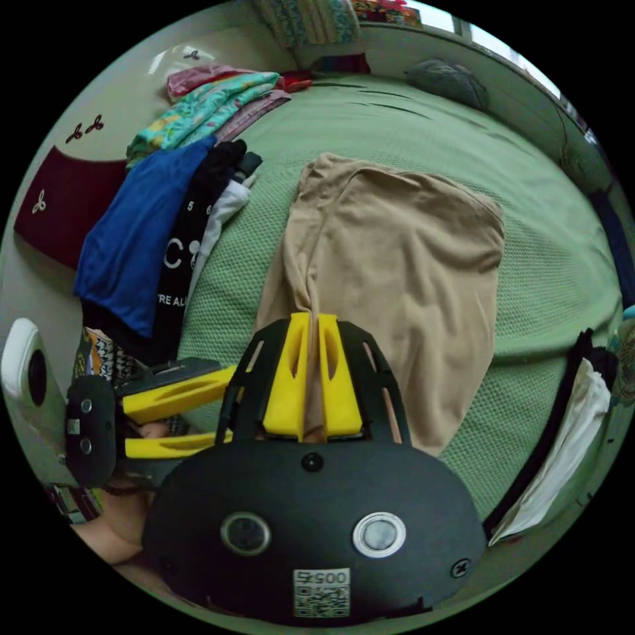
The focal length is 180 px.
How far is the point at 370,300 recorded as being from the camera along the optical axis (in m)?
0.189

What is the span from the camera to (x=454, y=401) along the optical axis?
0.150 metres

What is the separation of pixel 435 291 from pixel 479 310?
6.4 cm

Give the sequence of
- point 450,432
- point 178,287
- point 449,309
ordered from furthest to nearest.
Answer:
point 178,287
point 449,309
point 450,432

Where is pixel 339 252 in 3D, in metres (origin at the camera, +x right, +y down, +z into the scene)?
(0.022, -0.080, 0.200)

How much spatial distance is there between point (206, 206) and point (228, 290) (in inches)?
4.85

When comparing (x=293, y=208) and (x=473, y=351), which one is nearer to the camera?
(x=473, y=351)

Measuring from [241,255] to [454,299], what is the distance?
0.282 m

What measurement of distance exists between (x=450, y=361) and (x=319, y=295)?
160 millimetres

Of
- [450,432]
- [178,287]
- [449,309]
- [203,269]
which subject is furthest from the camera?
[203,269]

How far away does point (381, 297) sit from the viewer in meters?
0.188

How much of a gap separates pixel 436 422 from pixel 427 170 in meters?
0.364

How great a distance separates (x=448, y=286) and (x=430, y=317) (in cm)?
4.8

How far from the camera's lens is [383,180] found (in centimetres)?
19.0

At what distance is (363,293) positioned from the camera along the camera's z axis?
190 millimetres

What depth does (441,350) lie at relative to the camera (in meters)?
0.168

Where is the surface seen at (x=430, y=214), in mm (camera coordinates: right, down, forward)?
(141, -138, 188)

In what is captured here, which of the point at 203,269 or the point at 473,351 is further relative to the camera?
the point at 203,269

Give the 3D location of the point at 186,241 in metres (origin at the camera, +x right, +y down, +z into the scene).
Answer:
(-0.182, -0.111, 0.200)

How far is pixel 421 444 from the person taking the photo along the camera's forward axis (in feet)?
0.473

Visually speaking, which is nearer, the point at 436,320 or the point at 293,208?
the point at 436,320

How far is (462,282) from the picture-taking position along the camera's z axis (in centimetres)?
18.1

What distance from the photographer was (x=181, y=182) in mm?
161
